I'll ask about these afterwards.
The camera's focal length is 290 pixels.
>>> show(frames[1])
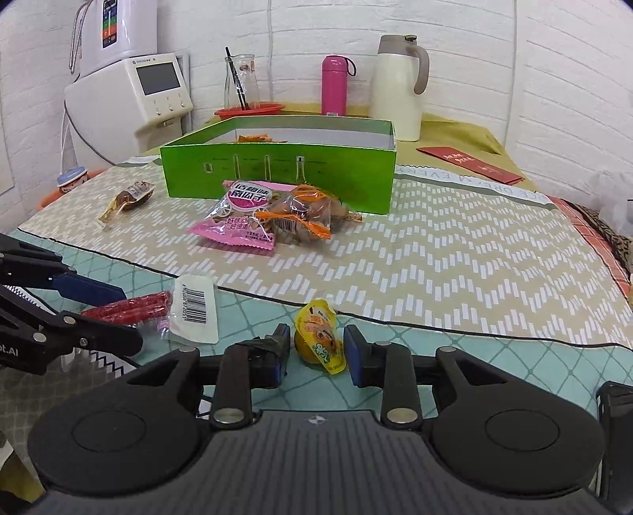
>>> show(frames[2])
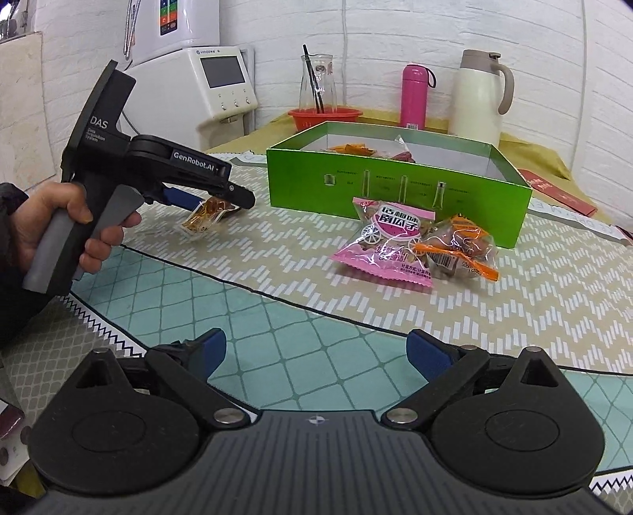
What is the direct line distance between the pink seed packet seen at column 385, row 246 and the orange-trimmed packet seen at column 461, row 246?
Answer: roughly 0.059m
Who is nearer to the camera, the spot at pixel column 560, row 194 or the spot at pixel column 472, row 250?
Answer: The spot at pixel column 472, row 250 is in front.
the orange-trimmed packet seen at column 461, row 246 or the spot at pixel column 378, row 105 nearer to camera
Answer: That's the orange-trimmed packet seen at column 461, row 246.
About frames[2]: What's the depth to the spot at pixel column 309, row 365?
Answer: The depth is 0.164m.
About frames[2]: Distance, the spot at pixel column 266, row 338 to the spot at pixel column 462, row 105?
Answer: Close to 0.643m.
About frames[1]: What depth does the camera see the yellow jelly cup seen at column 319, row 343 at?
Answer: About 0.136m.
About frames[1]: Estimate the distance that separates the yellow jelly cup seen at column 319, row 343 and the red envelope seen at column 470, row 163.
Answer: 0.512m
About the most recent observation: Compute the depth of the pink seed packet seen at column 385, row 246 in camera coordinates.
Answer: The camera is 0.224m from the pink seed packet seen at column 385, row 246.
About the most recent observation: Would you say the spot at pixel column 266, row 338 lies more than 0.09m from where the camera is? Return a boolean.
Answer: true
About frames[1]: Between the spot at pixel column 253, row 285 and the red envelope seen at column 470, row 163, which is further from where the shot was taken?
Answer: The farther one is the red envelope seen at column 470, row 163.
